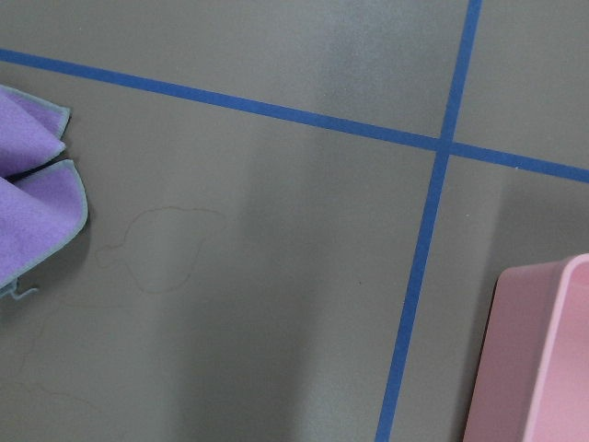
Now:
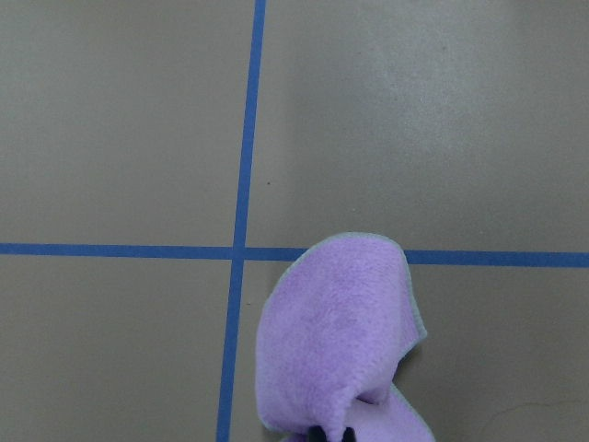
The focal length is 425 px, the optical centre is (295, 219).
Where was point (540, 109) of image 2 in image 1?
out of view
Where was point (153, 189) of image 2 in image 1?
out of view
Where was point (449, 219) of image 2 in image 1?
[156, 52]
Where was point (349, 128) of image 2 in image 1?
out of view
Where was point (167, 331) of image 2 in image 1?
out of view
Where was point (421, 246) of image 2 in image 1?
[127, 70]
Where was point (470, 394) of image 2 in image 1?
[132, 193]
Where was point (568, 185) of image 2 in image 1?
[255, 42]
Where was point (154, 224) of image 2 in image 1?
out of view
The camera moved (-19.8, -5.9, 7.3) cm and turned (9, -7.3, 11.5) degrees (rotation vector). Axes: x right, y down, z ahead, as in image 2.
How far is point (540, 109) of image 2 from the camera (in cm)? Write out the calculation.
In image 1: out of view, so can't triangulate
Depth by eye ≈ 30.8 cm
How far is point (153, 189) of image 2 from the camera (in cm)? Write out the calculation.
In image 1: out of view, so can't triangulate
Depth by eye ≈ 36.1 cm
